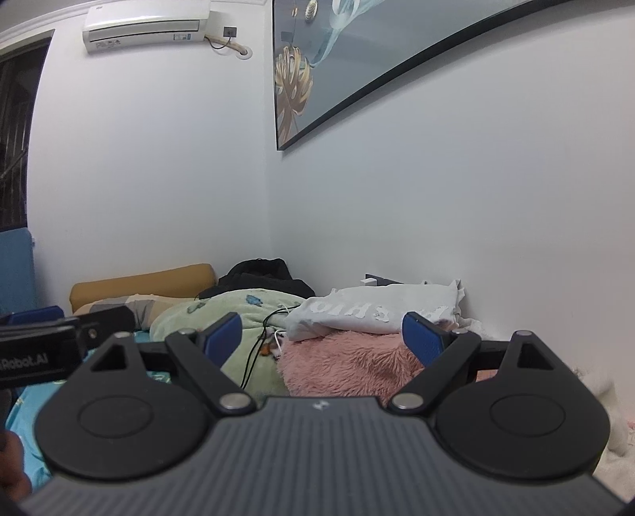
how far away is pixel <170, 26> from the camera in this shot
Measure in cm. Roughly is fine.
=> 120 centimetres
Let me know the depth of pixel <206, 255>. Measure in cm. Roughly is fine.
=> 156 centimetres
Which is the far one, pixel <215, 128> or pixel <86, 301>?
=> Pixel <215, 128>
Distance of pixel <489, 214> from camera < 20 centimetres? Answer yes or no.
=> No
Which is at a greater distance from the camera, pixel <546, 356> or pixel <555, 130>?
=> Pixel <555, 130>
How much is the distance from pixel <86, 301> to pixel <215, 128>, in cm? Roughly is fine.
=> 120 centimetres
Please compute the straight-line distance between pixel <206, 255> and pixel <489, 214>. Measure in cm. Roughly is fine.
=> 144 centimetres
